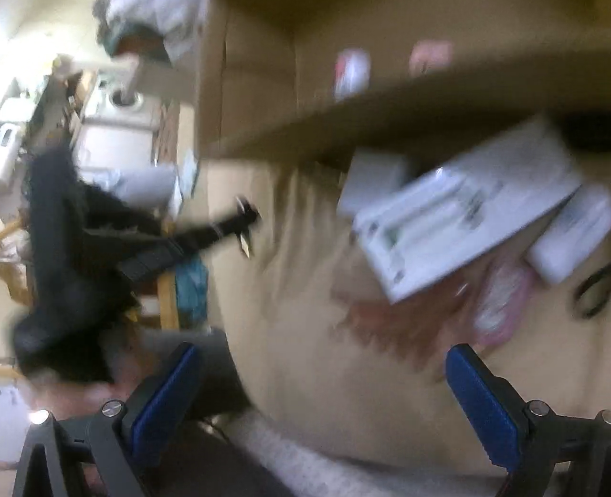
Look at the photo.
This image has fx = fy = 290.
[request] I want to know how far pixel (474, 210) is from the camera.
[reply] Somewhere near 11.6 centimetres.
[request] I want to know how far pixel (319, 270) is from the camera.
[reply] Somewhere near 22.1 centimetres.
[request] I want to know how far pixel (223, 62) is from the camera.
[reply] Somewhere near 20.7 centimetres.
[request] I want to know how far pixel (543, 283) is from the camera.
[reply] Somewhere near 11.0 centimetres.
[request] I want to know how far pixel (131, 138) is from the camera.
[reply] Somewhere near 229.9 centimetres.
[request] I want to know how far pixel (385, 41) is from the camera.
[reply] Somewhere near 17.7 centimetres.
